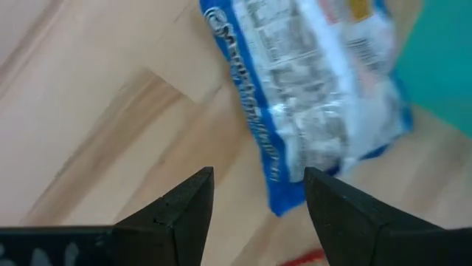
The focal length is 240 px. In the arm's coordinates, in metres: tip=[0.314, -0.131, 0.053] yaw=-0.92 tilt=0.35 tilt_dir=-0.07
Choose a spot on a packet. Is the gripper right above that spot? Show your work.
Packet: pixel (307, 48)
Spot straight below the gripper: (234, 156)
Gap right in the picture ~ 0.028 m
Gap up in the picture ~ 0.062 m
Picture right, in the arm's axes = (cos(yaw), sin(yaw)) = (cos(-0.92), sin(-0.92)) = (0.606, -0.796)
Picture up, in the arm's axes = (-sin(yaw), cos(yaw)) = (0.796, 0.606)
Move = gap right * picture right + gap up * picture up = 0.028 * (0.606, -0.796) + 0.062 * (0.796, 0.606) = (0.066, 0.015) m
New position = tip + move = (0.314, -0.131) + (0.066, 0.015) = (0.380, -0.116) m
Length of the move = sqrt(0.066**2 + 0.015**2) = 0.068 m
Lined up (within 0.02 m)? 0.068 >= 0.02, so no
